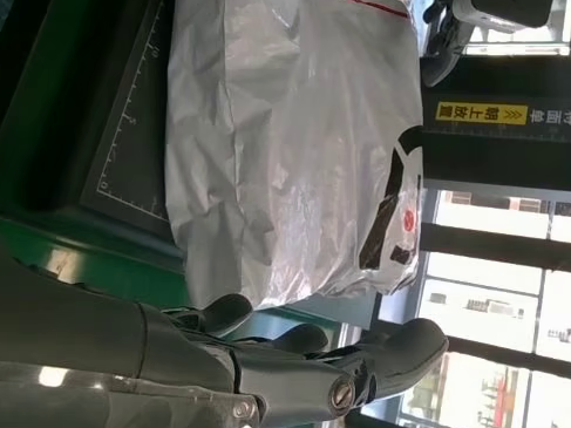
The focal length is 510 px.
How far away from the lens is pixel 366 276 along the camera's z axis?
49.1cm

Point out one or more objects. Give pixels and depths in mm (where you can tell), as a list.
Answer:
- yellow label [482, 113]
- white plastic package [281, 119]: 349 mm
- inbound machine [129, 143]

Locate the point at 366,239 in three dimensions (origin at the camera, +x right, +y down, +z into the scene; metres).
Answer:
(0.075, 0.024, 0.465)

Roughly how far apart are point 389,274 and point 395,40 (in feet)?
0.744

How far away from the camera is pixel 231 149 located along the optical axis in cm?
32.6

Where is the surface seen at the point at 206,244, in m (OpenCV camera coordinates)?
(-0.053, 0.021, 0.344)

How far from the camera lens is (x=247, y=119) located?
13.05 inches

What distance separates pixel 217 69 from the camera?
0.314 meters

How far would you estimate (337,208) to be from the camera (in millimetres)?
426

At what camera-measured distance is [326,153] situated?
403mm

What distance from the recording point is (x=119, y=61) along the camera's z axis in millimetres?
314

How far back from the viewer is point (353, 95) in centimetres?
42.4

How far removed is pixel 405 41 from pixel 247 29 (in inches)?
8.17

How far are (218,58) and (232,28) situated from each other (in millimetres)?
20
